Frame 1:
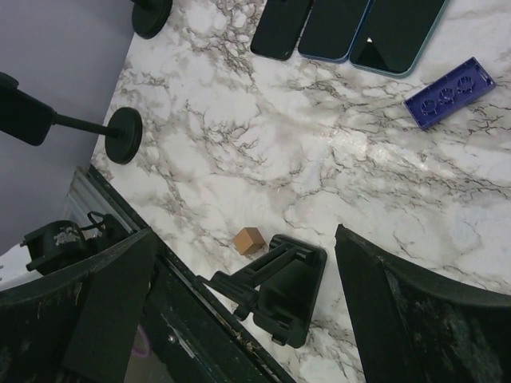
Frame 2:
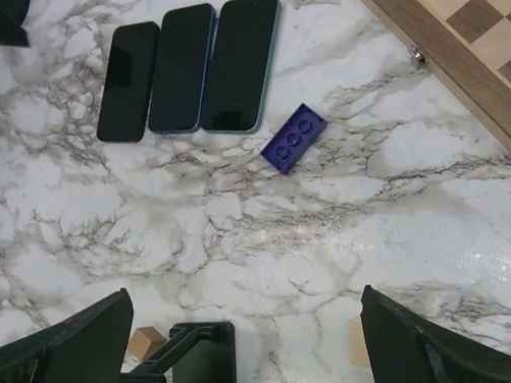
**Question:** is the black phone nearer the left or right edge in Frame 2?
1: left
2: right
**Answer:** 1

